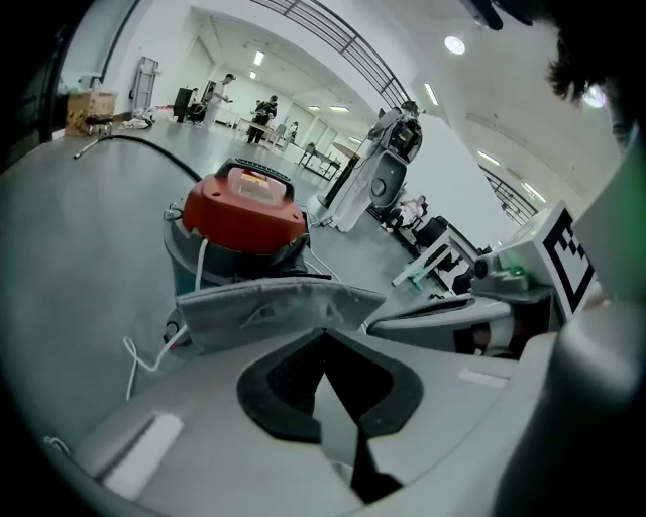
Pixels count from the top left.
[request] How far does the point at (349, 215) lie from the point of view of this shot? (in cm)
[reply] 154.2
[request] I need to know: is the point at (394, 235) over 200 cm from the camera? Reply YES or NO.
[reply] YES
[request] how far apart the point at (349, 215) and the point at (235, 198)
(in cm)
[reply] 146.0
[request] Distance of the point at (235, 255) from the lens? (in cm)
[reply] 19.5
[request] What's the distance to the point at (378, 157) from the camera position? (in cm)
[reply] 107.9
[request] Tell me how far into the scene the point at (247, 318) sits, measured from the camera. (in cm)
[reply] 16.0
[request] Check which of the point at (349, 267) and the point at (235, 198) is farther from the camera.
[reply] point at (349, 267)
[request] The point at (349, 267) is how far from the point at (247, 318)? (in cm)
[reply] 105.0
